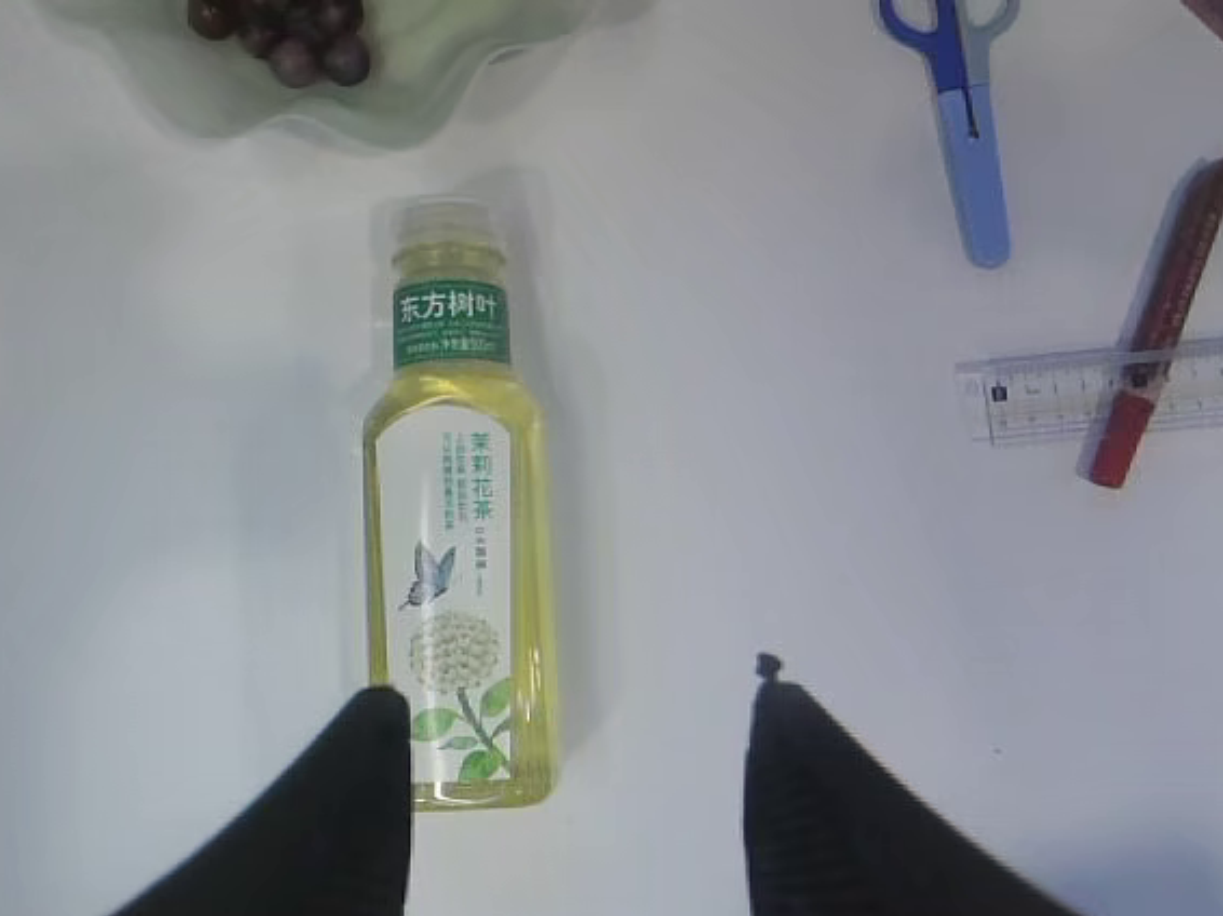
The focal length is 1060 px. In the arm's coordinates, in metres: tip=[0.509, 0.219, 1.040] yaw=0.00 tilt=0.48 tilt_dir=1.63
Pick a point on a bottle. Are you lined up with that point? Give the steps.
Bottle: at (459, 577)
Spot straight below the gripper: (591, 648)
Error right in the picture ≈ -0.042 m
Error up in the picture ≈ 0.025 m
Picture right, in the arm's axes = (cos(yaw), sin(yaw)) = (cos(0.00), sin(0.00)) = (1.000, 0.000)
Picture up, in the arm's axes = (-sin(yaw), cos(yaw)) = (0.000, 1.000)
Move = error right × picture right + error up × picture up = -0.042 × (1.000, 0.000) + 0.025 × (0.000, 1.000) = (-0.042, 0.025) m
Goal = tip + move = (0.509, 0.219) + (-0.042, 0.025) = (0.467, 0.244) m
Distance to move = √((-0.042)² + 0.025²) = 0.049 m
Lined up (within 0.02 m)? 0.049 ≥ 0.02, so no
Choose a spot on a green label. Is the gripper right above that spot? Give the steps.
Green label: at (444, 318)
Spot straight below the gripper: (591, 648)
Error right in the picture ≈ -0.050 m
Error up in the picture ≈ 0.112 m
Picture right, in the arm's axes = (cos(yaw), sin(yaw)) = (cos(0.00), sin(0.00)) = (1.000, 0.000)
Picture up, in the arm's axes = (-sin(yaw), cos(yaw)) = (0.000, 1.000)
Move = error right × picture right + error up × picture up = -0.050 × (1.000, 0.000) + 0.112 × (0.000, 1.000) = (-0.050, 0.112) m
Goal = tip + move = (0.509, 0.219) + (-0.050, 0.112) = (0.459, 0.331) m
Distance to move = √((-0.050)² + 0.112²) = 0.123 m
Lined up (within 0.02 m)? 0.123 ≥ 0.02, so no
